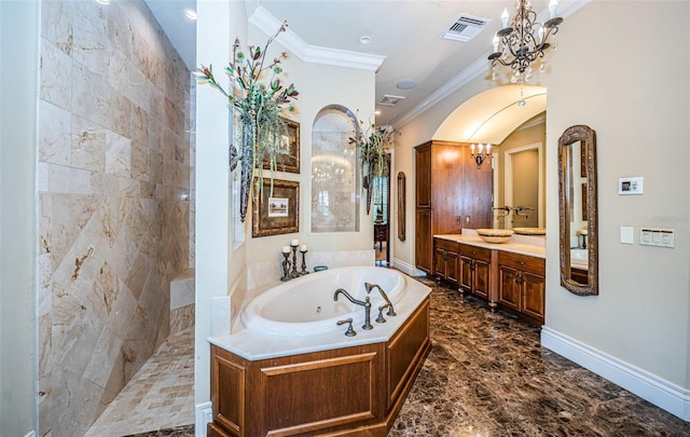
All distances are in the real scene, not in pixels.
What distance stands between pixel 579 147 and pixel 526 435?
223 cm

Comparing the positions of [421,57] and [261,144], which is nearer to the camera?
[261,144]

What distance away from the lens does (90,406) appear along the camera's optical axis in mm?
1808

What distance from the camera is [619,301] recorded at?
7.20ft

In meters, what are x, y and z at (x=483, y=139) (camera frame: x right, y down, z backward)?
(2.42, -1.38, -5.07)

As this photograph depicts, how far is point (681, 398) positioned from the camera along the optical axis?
6.01ft

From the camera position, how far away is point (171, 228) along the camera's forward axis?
10.5 ft

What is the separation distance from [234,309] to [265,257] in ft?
2.94

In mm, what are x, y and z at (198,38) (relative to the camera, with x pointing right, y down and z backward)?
(-877, -1081, -1740)

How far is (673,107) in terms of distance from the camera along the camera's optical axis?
186 centimetres

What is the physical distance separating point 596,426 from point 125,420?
293cm

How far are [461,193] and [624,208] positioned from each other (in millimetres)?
2929

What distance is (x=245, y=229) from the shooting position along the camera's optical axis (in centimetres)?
243

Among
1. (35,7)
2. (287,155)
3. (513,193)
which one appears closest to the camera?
(35,7)

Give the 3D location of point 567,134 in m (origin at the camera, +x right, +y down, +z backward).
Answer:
(1.96, -0.74, -2.56)

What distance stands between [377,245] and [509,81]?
18.8 ft

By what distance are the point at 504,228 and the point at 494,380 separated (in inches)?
129

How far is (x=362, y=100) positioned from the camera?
3.50m

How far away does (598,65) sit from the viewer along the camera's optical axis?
7.57 feet

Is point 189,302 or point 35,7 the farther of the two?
point 189,302

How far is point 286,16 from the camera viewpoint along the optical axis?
272cm

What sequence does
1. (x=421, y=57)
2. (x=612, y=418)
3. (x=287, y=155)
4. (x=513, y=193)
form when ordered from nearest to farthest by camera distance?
(x=612, y=418), (x=287, y=155), (x=421, y=57), (x=513, y=193)

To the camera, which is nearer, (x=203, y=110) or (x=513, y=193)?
(x=203, y=110)
